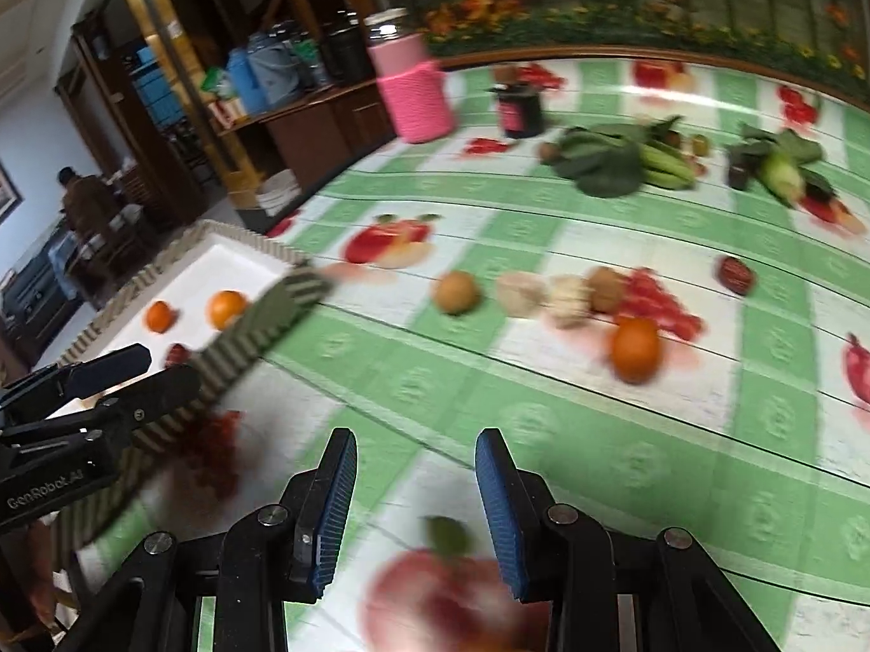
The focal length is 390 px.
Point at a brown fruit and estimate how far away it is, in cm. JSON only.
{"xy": [457, 293], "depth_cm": 22.7}
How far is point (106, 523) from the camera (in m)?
0.201
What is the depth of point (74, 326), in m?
2.790
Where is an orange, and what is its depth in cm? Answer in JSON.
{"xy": [224, 307], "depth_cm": 27.0}
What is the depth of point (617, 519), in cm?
13.4
